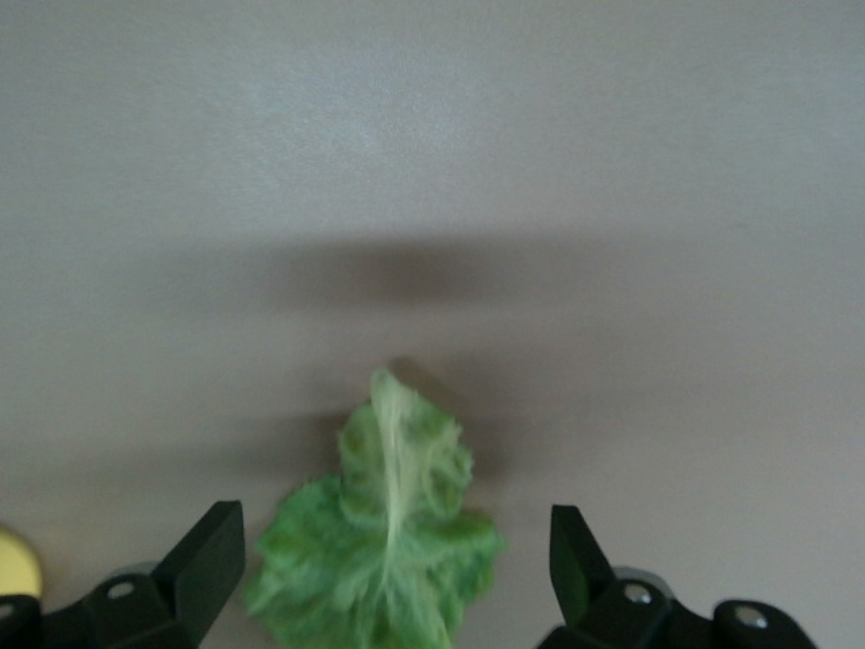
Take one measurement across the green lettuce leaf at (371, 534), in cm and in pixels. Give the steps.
Physical size ≈ 10.3 cm
Endpoints: (302, 486), (467, 602)
Size in pixels = sqrt((467 - 302)^2 + (602 - 486)^2) = 202 px
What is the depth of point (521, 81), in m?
0.216
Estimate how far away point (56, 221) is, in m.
0.212
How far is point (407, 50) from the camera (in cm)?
21.0
